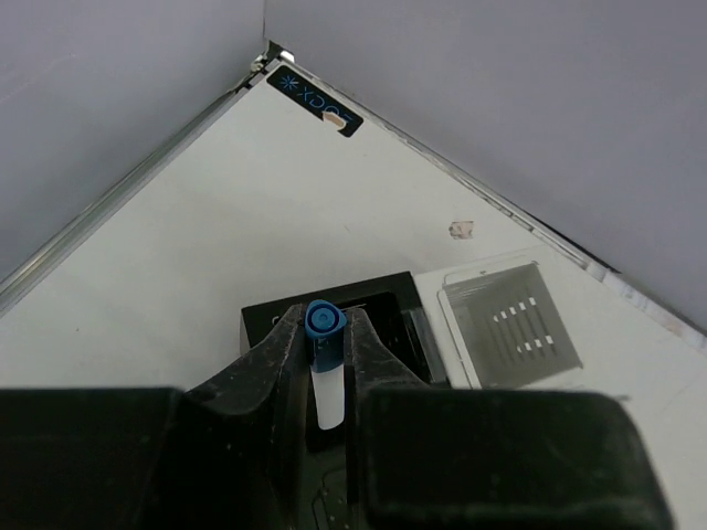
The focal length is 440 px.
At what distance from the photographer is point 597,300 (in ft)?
1.517

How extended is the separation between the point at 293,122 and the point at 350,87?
9.0 centimetres

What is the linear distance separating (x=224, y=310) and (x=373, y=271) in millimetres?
141

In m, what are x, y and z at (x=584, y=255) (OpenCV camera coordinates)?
(0.278, -0.016, 0.500)

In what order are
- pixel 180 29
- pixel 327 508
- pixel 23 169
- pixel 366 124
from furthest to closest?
pixel 366 124 → pixel 180 29 → pixel 23 169 → pixel 327 508

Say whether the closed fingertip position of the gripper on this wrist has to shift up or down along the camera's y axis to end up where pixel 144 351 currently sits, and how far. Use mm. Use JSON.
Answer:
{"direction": "down", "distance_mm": 49}

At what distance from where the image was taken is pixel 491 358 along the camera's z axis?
0.371 meters

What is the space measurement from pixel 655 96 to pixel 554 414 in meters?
0.412

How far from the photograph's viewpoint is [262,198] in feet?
1.362

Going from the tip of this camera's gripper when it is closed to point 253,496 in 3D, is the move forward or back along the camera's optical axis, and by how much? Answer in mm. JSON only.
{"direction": "back", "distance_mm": 82}

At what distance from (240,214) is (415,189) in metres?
0.184

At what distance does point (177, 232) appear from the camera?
1.261ft

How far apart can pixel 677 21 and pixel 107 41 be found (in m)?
0.400

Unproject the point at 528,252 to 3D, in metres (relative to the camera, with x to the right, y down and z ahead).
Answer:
(0.127, -0.012, 0.300)

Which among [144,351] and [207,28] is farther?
[207,28]

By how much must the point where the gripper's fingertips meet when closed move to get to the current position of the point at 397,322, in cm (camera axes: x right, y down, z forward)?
(3.8, 1.7, 12.2)

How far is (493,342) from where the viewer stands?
364 millimetres

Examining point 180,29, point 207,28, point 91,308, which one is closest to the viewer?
point 91,308

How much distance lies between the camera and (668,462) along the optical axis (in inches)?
16.22

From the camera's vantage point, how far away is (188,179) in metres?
0.405

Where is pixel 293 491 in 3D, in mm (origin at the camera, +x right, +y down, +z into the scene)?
(-12, 52, 100)

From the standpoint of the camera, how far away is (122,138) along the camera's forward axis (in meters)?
0.388

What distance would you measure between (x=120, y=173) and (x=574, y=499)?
46.0 cm

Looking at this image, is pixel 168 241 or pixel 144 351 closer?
pixel 144 351

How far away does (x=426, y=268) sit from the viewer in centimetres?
42.7

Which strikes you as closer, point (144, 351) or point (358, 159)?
point (144, 351)

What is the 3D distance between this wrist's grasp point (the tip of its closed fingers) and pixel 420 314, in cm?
12.7
